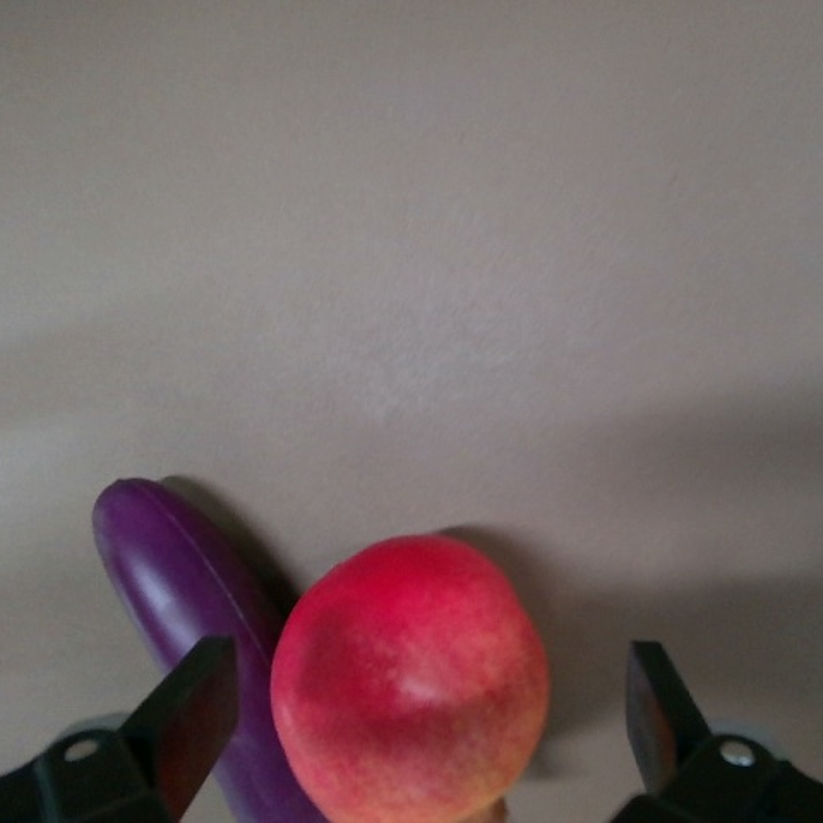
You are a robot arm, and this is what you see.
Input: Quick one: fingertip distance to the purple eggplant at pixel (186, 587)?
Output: 0.099 meters.
